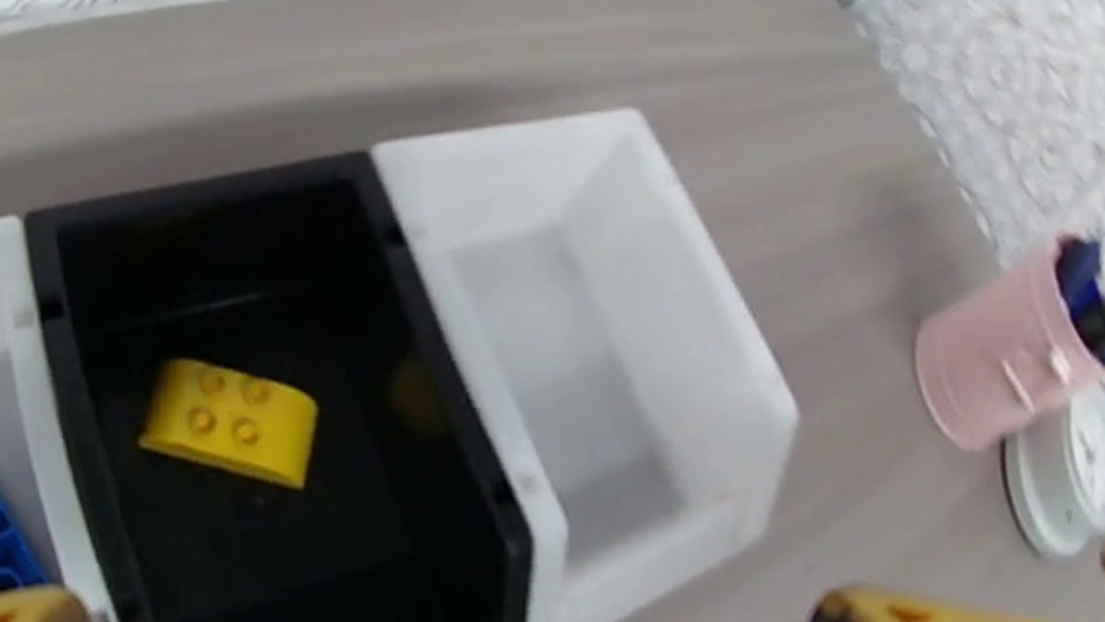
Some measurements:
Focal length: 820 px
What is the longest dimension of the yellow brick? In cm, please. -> 6.0 centimeters
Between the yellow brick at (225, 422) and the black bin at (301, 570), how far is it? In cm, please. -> 6.1 centimeters
